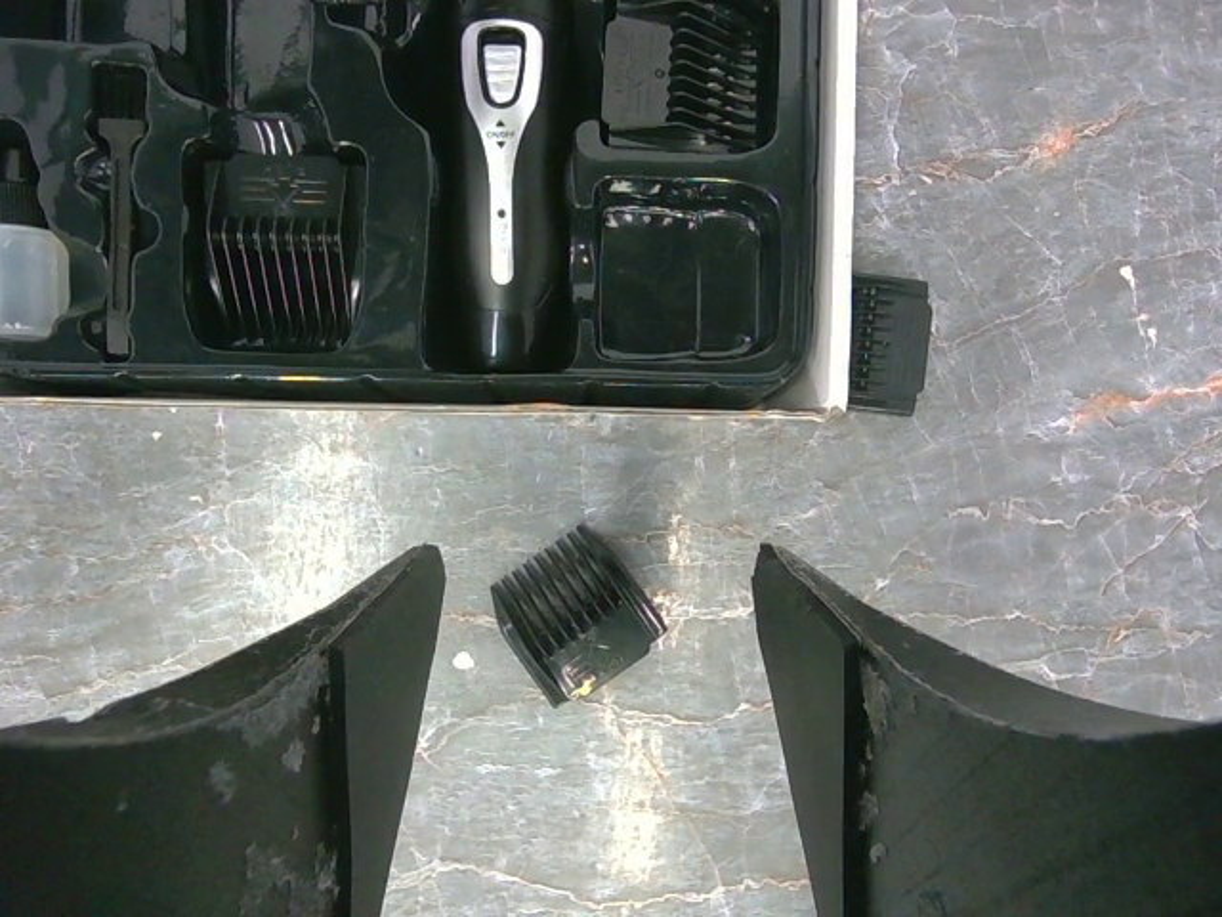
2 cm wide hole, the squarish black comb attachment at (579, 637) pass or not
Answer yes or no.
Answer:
no
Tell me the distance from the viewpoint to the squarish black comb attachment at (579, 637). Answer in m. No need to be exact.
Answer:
0.26 m.
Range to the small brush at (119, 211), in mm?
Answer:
Approximately 213 mm.
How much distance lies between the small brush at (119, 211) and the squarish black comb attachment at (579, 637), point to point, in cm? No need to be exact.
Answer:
roughly 19 cm
